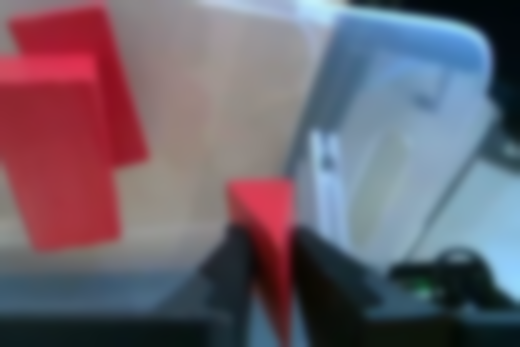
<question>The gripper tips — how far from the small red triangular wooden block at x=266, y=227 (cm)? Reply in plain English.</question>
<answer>Straight-line range from the fingertips to the small red triangular wooden block at x=266, y=227: 2.2 cm.</answer>
